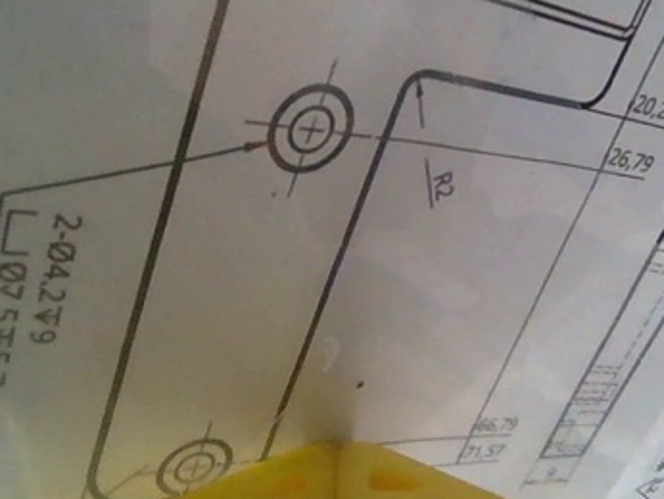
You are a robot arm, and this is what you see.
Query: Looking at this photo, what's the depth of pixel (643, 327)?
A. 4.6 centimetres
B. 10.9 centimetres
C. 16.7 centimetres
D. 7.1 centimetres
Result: B
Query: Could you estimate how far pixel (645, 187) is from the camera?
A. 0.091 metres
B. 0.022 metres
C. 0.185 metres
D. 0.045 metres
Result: A
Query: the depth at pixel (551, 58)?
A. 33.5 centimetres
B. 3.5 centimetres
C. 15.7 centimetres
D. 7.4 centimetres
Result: D
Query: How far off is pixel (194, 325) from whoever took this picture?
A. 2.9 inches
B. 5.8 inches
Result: A
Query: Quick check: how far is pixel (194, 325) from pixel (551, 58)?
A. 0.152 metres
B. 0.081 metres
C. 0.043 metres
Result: C
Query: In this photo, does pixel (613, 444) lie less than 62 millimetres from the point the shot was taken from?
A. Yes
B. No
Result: B
